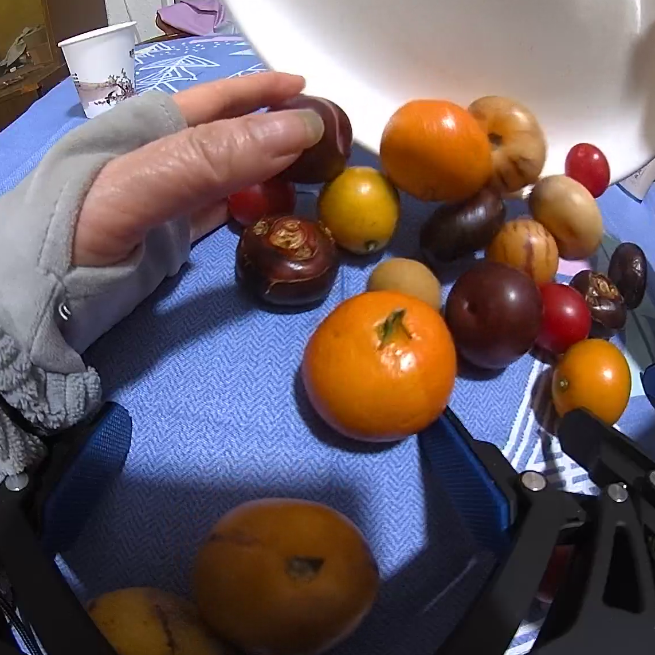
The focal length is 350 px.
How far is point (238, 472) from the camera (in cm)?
10.1
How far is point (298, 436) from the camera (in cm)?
10.8
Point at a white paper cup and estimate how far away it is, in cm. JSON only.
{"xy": [101, 57], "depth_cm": 21.2}
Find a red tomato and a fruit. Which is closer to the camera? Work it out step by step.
Red tomato: at (275, 196), depth ~ 14.4 cm
Fruit: at (377, 372), depth ~ 8.6 cm
Depths: 8.6 < 14.4
Answer: fruit
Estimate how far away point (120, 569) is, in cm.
7.9
